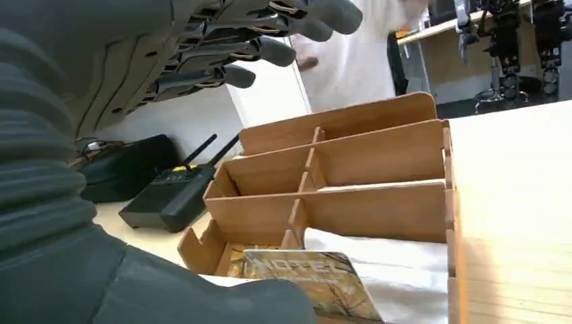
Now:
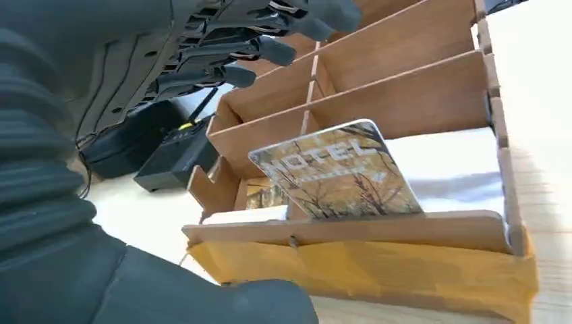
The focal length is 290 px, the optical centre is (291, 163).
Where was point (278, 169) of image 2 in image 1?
[266, 266]
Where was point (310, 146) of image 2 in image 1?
[296, 257]
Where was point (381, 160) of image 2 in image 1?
[351, 278]
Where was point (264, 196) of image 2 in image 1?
[247, 264]
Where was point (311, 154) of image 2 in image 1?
[296, 263]
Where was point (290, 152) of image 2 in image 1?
[279, 257]
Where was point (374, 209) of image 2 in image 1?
[342, 310]
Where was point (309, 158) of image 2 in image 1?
[293, 265]
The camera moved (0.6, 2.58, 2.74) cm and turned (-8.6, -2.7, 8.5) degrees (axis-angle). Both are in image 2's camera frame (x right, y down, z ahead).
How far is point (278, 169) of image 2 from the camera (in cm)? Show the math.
In image 1: (266, 266)
Lens distortion: small
Without the rotation = (266, 266) rotated by (8.6, 2.7, -8.5) degrees = (292, 221)
Parallax in y = 221 - 169 = 52 px
Pixels from centre = 221 - 163 = 58 px
Depth = (focal length * move down - pixels from centre * move ahead) / parallax = (290 * 2.58 - 58 * 2.74) / 52 = (748.2 - 158.92) / 52 = 589.28 / 52 = 11.3 cm
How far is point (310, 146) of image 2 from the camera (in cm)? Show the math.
In image 1: (296, 257)
Lens distortion: small
Without the rotation = (296, 257) rotated by (8.6, 2.7, -8.5) degrees = (319, 208)
Parallax in y = 208 - 146 = 62 px
Pixels from centre = 208 - 163 = 45 px
Depth = (focal length * move down - pixels from centre * move ahead) / parallax = (290 * 2.58 - 45 * 2.74) / 62 = (748.2 - 123.3) / 62 = 624.9 / 62 = 10.1 cm
